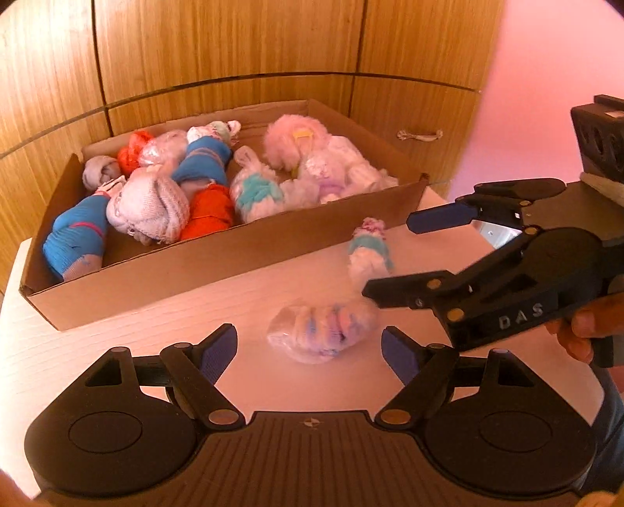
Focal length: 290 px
Query: Am I right that the surface at 458,75 is closer to the camera than the surface at 286,68, or not? Yes or no?
Result: No.
Query: Tell me how far into the scene the surface at 374,89 sits, measured from the camera. Report lengths in cm. Tell me briefly.
Result: 38.2 cm from the camera.
Query: Note to self: check how much farther the surface at 355,215 is from the camera than the surface at 389,415. Report lengths in cm. Tell me briefly.
Result: The surface at 355,215 is farther by 14.7 cm.
Query: Please determine how far apart the surface at 389,415 and the surface at 374,89 are. Report lengths in cm. Tell me briefly.
Result: About 44.9 cm apart.
Query: how far the surface at 458,75 from the surface at 70,357
Report lengths in cm. Tell me briefly.
Result: 65.7 cm
